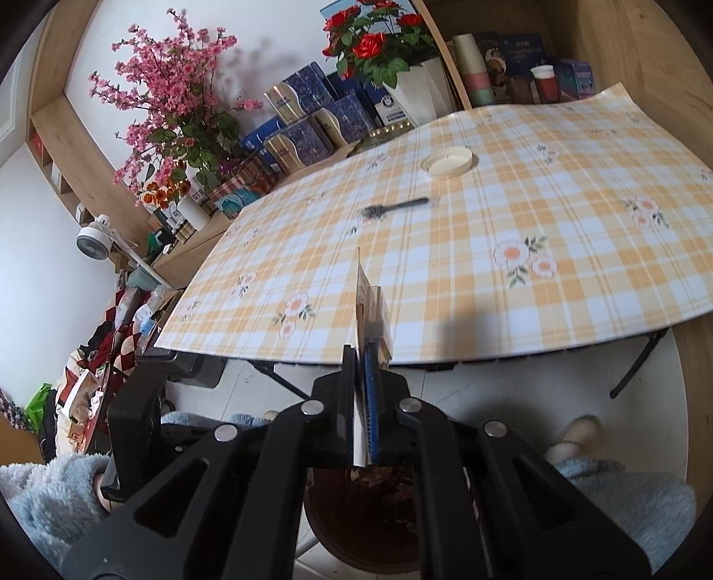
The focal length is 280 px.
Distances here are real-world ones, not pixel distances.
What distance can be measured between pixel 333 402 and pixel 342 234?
0.354 meters

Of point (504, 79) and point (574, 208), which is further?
point (504, 79)

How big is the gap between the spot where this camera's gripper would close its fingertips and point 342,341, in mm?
150

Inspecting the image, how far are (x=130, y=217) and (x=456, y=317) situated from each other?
2.189 metres

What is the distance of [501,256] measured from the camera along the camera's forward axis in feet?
0.814

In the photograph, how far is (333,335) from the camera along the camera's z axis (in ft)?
0.949

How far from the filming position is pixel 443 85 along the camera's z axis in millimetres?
514

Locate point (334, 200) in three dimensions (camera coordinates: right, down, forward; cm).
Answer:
(-4.3, -16.6, 51.5)

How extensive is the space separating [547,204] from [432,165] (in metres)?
0.230

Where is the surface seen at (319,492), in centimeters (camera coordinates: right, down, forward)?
(-5.7, 31.3, 32.9)

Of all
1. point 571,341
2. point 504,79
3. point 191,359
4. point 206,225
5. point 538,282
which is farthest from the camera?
point 206,225

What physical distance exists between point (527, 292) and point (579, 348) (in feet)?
0.231

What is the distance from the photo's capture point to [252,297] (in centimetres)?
42.5

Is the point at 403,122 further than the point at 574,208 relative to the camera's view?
Yes

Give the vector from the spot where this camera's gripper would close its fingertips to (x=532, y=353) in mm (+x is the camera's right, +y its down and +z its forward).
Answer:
(134, 15, 47)

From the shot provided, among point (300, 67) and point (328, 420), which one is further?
point (300, 67)

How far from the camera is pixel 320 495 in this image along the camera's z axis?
327 mm

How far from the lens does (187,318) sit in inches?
20.30

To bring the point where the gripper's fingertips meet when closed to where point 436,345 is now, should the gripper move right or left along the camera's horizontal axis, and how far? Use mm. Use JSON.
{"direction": "right", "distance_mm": 67}

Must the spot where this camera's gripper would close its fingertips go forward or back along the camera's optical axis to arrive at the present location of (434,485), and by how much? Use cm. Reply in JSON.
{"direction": "back", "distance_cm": 8.3}

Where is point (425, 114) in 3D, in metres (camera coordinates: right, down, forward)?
(0.169, -0.424, 0.571)

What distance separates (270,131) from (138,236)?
1.384 m

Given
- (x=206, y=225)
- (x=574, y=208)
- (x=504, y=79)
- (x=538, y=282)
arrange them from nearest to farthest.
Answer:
(x=538, y=282) → (x=574, y=208) → (x=504, y=79) → (x=206, y=225)

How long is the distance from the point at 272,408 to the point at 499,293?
2.930 ft

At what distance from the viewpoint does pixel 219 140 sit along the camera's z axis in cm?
104.3

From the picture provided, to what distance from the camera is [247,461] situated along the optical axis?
61mm

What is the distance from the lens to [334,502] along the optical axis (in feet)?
1.112
